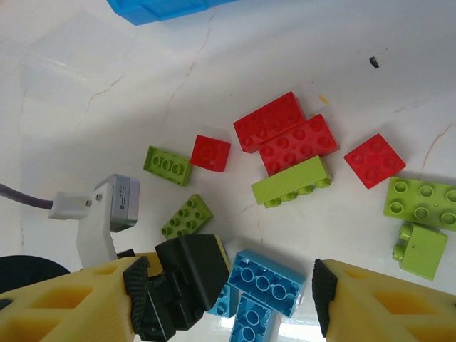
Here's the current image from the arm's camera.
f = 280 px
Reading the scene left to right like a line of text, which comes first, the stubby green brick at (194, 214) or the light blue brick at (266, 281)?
the stubby green brick
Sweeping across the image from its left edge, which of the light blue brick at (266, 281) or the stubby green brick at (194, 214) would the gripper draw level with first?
the stubby green brick
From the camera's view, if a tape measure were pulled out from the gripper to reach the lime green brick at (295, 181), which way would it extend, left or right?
right
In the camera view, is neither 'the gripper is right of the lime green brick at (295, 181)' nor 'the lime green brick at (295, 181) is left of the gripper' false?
no
